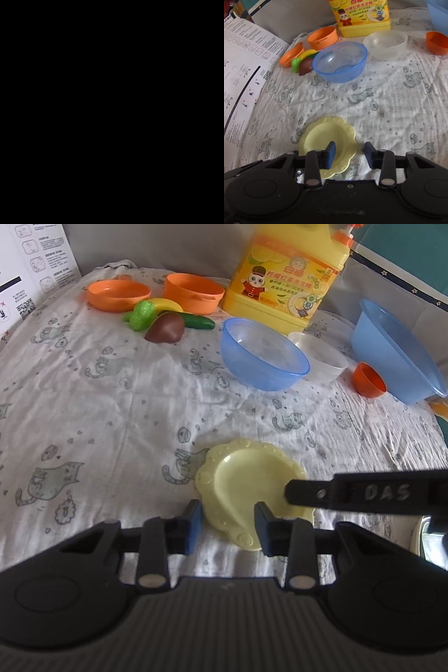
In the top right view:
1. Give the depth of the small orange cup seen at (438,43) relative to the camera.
18.6 cm.
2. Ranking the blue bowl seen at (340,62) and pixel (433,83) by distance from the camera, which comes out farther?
The blue bowl seen at (340,62).
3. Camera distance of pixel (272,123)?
26.9 cm.
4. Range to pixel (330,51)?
24.8 cm.
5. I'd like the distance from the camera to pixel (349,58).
25.0 cm.
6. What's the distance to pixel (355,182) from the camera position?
5.6 cm.
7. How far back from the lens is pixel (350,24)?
28.0 cm.
